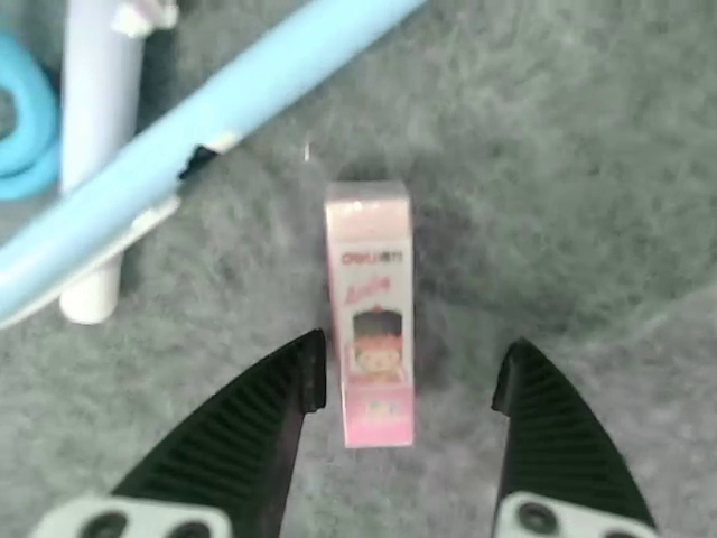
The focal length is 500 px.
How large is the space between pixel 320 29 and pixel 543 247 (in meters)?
0.065

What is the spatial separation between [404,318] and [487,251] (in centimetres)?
2.5

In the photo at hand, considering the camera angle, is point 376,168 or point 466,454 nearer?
point 376,168

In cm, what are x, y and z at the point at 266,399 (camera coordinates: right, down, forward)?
(-2.1, 2.6, 10.1)

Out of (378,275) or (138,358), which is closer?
(378,275)

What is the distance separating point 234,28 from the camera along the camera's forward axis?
0.314ft

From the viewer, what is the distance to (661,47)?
0.094 meters

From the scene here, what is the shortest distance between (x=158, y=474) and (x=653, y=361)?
112mm

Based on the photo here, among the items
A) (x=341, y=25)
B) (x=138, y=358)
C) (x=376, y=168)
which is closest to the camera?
(x=341, y=25)

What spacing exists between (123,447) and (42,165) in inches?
3.25

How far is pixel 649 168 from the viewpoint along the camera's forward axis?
0.104 metres

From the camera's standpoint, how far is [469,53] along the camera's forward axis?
96 mm

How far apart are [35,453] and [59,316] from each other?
0.168ft

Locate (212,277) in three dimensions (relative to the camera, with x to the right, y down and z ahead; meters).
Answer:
(-0.037, 0.002, 0.119)

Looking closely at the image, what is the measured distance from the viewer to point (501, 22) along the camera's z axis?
9.4 cm

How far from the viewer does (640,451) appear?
5.35 inches

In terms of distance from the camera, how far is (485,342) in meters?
0.123

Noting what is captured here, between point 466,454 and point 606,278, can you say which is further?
point 466,454

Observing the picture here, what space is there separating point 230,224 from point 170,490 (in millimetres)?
56

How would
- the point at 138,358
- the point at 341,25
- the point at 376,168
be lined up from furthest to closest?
the point at 138,358 → the point at 376,168 → the point at 341,25

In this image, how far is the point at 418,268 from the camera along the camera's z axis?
0.378 feet

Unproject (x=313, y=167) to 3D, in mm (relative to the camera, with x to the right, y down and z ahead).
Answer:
(-12, -21, 106)

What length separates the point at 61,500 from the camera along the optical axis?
15.5 cm
